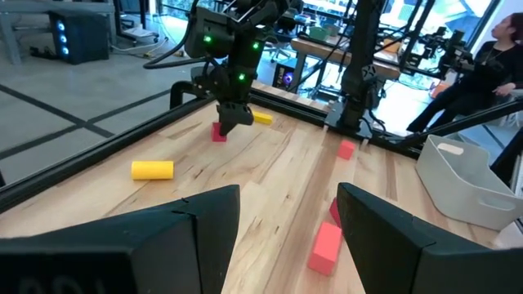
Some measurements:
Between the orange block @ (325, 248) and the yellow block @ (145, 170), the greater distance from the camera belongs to the yellow block.
